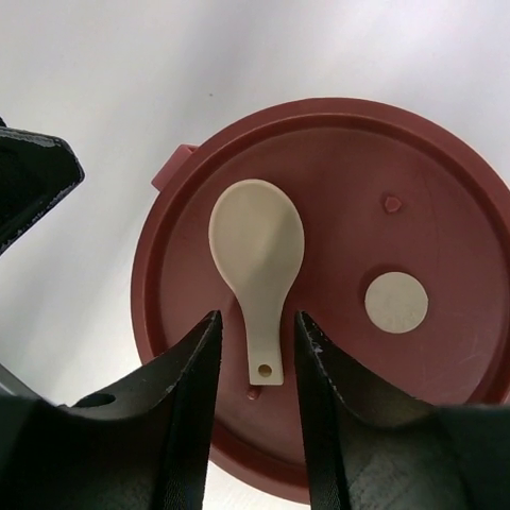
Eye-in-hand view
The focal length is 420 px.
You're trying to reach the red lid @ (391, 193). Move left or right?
Right.
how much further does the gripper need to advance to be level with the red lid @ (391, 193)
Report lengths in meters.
0.032 m.
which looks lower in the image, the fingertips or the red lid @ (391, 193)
The fingertips.
